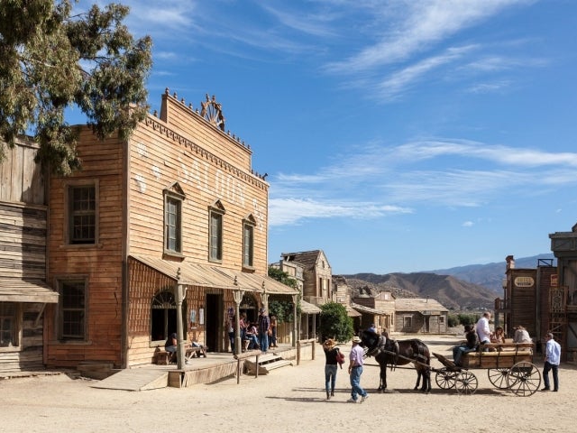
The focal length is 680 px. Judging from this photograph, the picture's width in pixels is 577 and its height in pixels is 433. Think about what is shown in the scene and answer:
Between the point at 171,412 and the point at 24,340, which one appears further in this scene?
the point at 24,340

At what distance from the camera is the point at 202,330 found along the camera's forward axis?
25119 millimetres

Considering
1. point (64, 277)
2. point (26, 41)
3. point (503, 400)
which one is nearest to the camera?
point (26, 41)

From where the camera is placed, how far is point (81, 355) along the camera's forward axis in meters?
19.7

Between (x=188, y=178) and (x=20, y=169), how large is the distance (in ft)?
19.7

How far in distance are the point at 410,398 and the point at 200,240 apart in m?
10.4

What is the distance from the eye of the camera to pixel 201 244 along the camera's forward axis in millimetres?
24823

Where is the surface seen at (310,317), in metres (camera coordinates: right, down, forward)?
(1.45, 6.62, 44.61)

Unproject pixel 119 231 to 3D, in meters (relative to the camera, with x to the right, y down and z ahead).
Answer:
(-4.95, 0.44, 19.74)

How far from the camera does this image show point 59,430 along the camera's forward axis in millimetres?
11975

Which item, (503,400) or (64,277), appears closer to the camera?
(503,400)

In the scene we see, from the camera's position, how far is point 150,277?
20841mm

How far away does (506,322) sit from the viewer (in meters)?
41.1

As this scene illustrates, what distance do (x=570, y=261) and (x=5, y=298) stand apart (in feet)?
84.5

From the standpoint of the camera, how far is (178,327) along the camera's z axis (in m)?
18.8

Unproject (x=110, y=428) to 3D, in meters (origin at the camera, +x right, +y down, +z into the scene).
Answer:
(-3.25, 3.86, 12.32)

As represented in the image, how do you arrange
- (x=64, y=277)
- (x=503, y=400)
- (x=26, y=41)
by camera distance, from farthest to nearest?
(x=64, y=277) → (x=503, y=400) → (x=26, y=41)

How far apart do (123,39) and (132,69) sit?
928 millimetres

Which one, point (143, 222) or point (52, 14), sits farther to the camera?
point (143, 222)

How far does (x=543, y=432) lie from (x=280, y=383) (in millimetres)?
9336

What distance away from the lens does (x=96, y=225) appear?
787 inches

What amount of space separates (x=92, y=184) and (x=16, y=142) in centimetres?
242

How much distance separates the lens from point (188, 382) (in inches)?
747
